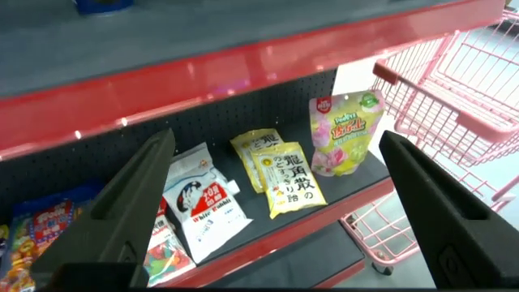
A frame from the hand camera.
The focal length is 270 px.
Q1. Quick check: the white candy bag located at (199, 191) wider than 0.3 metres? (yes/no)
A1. No

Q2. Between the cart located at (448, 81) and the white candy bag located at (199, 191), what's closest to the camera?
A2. The white candy bag

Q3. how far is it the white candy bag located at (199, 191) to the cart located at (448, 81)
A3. 77.8 centimetres

